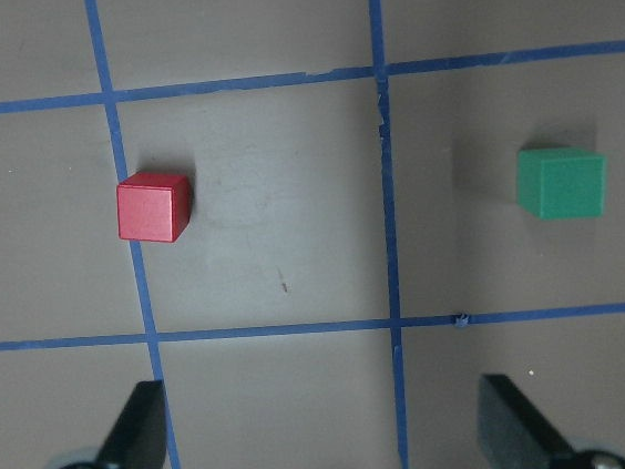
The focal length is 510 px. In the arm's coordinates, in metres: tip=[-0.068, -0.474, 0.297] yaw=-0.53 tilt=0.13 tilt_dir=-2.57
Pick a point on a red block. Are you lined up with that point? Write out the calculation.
Red block: at (153, 200)
Spot straight below the gripper: (313, 190)
Offset right in the image ≈ -0.133 m
Offset up in the image ≈ 0.003 m
Image right, in the arm's axes = (cos(yaw), sin(yaw)) = (cos(-0.53), sin(-0.53)) = (0.863, -0.506)
Image up, in the arm's axes = (-sin(yaw), cos(yaw)) = (0.506, 0.863)
Move = offset right × image right + offset up × image up = -0.133 × (0.863, -0.506) + 0.003 × (0.506, 0.863) = (-0.113, 0.070) m
Target = tip + move = (-0.068, -0.474) + (-0.113, 0.070) = (-0.181, -0.404) m
Distance to move = √((-0.113)² + 0.070²) = 0.133 m
Lined up (within 0.02 m)? 0.133 ≥ 0.02, so no
